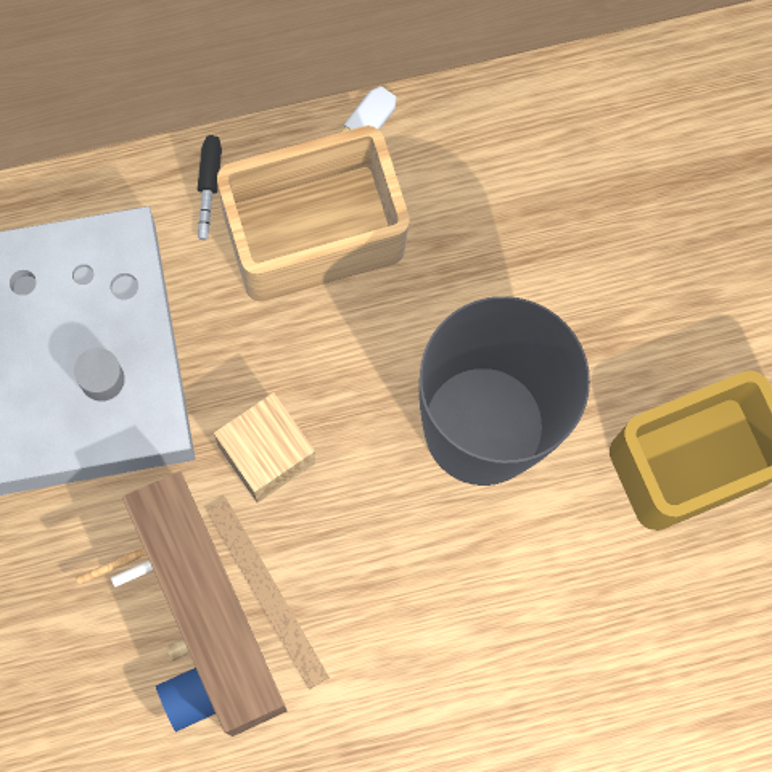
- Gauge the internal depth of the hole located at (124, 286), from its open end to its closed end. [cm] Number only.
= 0.6
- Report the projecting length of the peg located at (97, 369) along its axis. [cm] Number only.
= 2.3
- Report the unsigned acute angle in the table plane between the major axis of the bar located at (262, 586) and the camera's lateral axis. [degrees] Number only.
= 59
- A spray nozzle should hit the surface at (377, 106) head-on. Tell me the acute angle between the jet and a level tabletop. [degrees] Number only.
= 89
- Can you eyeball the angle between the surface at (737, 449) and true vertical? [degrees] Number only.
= 90
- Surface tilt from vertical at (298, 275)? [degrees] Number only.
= 0
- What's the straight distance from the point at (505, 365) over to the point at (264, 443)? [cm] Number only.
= 14.8
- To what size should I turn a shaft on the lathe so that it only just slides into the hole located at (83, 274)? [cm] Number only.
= 1.2
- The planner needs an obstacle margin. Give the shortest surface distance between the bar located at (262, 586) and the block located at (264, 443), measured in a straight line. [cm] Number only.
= 1.3
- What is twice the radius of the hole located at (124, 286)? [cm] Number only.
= 1.6
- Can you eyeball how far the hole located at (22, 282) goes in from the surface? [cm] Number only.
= 1.3
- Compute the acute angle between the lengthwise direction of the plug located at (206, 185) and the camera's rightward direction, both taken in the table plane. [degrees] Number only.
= 86
